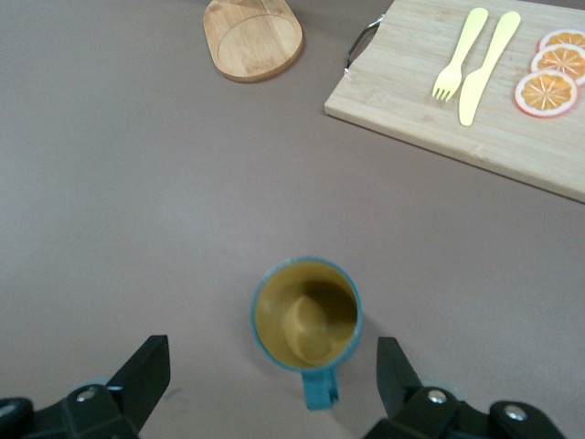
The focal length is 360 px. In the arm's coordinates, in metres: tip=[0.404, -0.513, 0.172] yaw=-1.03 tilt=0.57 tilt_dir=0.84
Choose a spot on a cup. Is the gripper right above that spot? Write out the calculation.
Cup: pixel (307, 317)
Spot straight below the gripper: (305, 369)
Offset right in the picture ~ -0.012 m
Offset up in the picture ~ 0.053 m
Picture right, in the arm's axes = (cos(yaw), sin(yaw)) = (cos(-1.03), sin(-1.03)) = (0.515, -0.857)
Picture up, in the arm's axes = (-sin(yaw), cos(yaw)) = (0.857, 0.515)
Move = offset right * picture right + offset up * picture up = -0.012 * (0.515, -0.857) + 0.053 * (0.857, 0.515) = (0.039, 0.038) m
New position = tip + move = (0.404, -0.513) + (0.039, 0.038) = (0.443, -0.475) m
Length of the move = sqrt(0.039**2 + 0.038**2) = 0.054 m
Lined up (within 0.02 m)? 0.054 >= 0.02, so no
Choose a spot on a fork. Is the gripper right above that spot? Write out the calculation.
Fork: pixel (448, 82)
Spot straight below the gripper: (305, 369)
Offset right in the picture ~ 0.165 m
Offset up in the picture ~ 0.304 m
Picture right, in the arm's axes = (cos(yaw), sin(yaw)) = (cos(-1.03), sin(-1.03)) = (0.515, -0.857)
Picture up, in the arm's axes = (-sin(yaw), cos(yaw)) = (0.857, 0.515)
Move = offset right * picture right + offset up * picture up = 0.165 * (0.515, -0.857) + 0.304 * (0.857, 0.515) = (0.346, 0.015) m
New position = tip + move = (0.404, -0.513) + (0.346, 0.015) = (0.750, -0.498) m
Length of the move = sqrt(0.346**2 + 0.015**2) = 0.346 m
Lined up (within 0.02 m)? 0.346 >= 0.02, so no
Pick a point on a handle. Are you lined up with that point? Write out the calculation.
Handle: pixel (320, 383)
Spot straight below the gripper: (305, 369)
Offset right in the picture ~ 0.008 m
Offset up in the picture ~ -0.010 m
Picture right, in the arm's axes = (cos(yaw), sin(yaw)) = (cos(-1.03), sin(-1.03)) = (0.515, -0.857)
Picture up, in the arm's axes = (-sin(yaw), cos(yaw)) = (0.857, 0.515)
Move = offset right * picture right + offset up * picture up = 0.008 * (0.515, -0.857) + (-0.010) * (0.857, 0.515) = (-0.004, -0.012) m
New position = tip + move = (0.404, -0.513) + (-0.004, -0.012) = (0.400, -0.525) m
Length of the move = sqrt((-0.004)**2 + (-0.012)**2) = 0.013 m
Lined up (within 0.02 m)? 0.013 < 0.02, so yes
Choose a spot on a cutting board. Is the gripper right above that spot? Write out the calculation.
Cutting board: pixel (382, 95)
Spot straight below the gripper: (305, 369)
Offset right in the picture ~ 0.090 m
Offset up in the picture ~ 0.305 m
Picture right, in the arm's axes = (cos(yaw), sin(yaw)) = (cos(-1.03), sin(-1.03)) = (0.515, -0.857)
Picture up, in the arm's axes = (-sin(yaw), cos(yaw)) = (0.857, 0.515)
Move = offset right * picture right + offset up * picture up = 0.090 * (0.515, -0.857) + 0.305 * (0.857, 0.515) = (0.308, 0.080) m
New position = tip + move = (0.404, -0.513) + (0.308, 0.080) = (0.712, -0.433) m
Length of the move = sqrt(0.308**2 + 0.080**2) = 0.318 m
Lined up (within 0.02 m)? 0.318 >= 0.02, so no
